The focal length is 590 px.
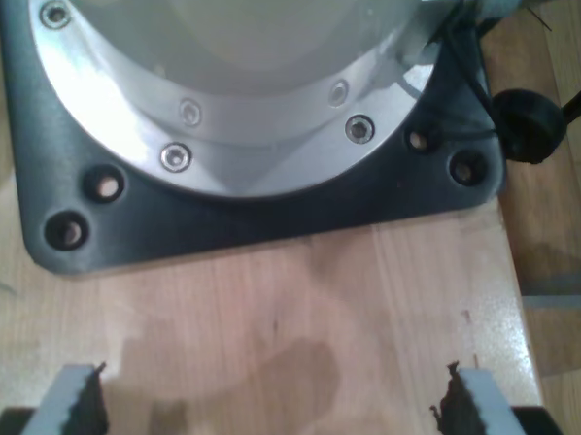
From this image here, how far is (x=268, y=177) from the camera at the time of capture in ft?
0.535

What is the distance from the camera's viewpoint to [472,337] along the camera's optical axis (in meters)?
0.186

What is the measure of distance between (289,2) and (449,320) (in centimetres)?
13.7

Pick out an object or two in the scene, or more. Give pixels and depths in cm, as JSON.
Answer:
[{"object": "black base plate", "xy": [230, 213], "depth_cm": 16.9}, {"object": "wooden tabletop", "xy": [298, 306], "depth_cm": 18.3}]

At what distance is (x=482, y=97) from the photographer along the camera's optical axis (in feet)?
0.591

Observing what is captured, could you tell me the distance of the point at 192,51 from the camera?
0.288 feet

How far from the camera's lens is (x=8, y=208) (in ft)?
0.588

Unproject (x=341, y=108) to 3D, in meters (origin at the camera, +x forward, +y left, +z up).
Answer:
(0.123, -0.011, 0.023)

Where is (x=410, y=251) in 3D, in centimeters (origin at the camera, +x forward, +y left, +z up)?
(18.8, -3.8, -1.1)

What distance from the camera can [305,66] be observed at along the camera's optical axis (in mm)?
94

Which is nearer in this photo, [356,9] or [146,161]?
[356,9]

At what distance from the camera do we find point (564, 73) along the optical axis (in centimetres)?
107.2

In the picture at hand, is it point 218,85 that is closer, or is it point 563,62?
point 218,85

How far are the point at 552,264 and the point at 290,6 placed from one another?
1.034m

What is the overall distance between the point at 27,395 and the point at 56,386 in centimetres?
6.7

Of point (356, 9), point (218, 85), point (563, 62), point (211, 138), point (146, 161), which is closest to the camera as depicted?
point (356, 9)

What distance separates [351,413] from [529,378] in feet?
0.187

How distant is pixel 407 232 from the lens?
0.189m
